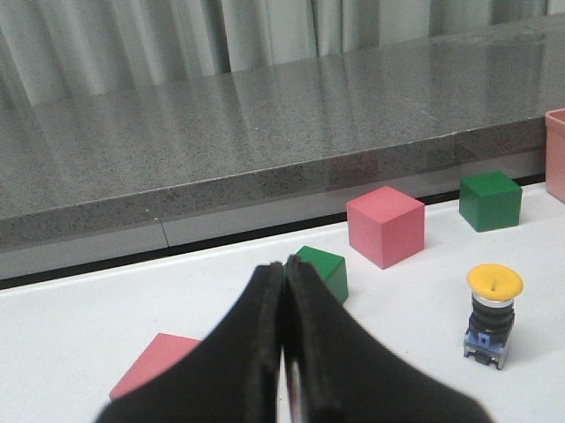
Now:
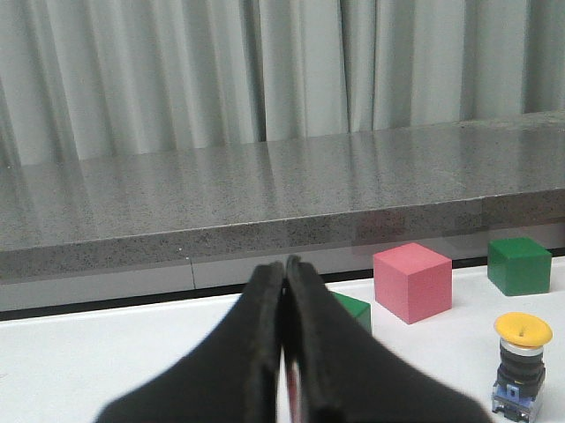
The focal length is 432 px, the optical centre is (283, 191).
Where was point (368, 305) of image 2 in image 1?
[343, 258]
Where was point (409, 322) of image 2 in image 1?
[383, 267]
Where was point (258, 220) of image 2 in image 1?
[226, 174]
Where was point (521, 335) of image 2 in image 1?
[493, 289]
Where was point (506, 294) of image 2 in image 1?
[477, 230]
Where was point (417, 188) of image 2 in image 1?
[389, 125]
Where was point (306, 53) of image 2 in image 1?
out of view
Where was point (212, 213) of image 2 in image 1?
[177, 168]
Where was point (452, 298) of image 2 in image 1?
[424, 239]
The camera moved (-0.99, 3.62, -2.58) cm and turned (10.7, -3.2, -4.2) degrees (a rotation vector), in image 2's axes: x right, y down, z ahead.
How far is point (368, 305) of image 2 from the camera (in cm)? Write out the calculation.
In image 1: (343, 258)
Lens distortion: small
With the camera's turn undone = (343, 258) rotated by (-10.7, 3.2, 4.2) degrees = (363, 351)
Disparity in y = 351 - 305 = 46 px
Pixels from centre = 351 - 191 = 160 px
Depth = (focal length * move down - pixels from centre * move ahead) / disparity = (432 * 3.62 - 160 * (-2.58)) / 46 = (1563.84 - (-412.8)) / 46 = 1976.64 / 46 = 43.0 cm
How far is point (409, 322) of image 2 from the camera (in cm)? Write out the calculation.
In image 1: (383, 267)
Lens distortion: small
With the camera's turn undone = (383, 267) rotated by (-10.7, 3.2, 4.2) degrees = (406, 365)
Disparity in y = 365 - 322 = 43 px
Pixels from centre = 365 - 191 = 174 px
Depth = (focal length * move down - pixels from centre * move ahead) / disparity = (432 * 3.62 - 174 * (-2.58)) / 43 = (1563.84 - (-448.92)) / 43 = 2012.76 / 43 = 46.8 cm
